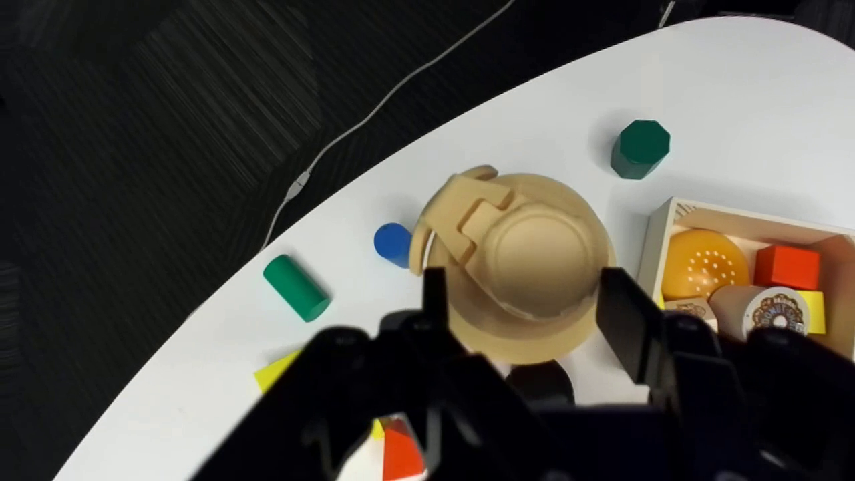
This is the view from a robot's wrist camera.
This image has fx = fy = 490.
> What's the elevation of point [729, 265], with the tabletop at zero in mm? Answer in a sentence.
It's 20mm up.
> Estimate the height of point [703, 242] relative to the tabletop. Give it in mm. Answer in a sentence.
Its height is 19mm.
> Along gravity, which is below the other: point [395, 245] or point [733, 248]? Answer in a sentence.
Point [733, 248] is lower.
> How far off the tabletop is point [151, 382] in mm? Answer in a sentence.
It's 0mm up.
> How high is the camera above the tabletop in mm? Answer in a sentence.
The camera is at 419mm.
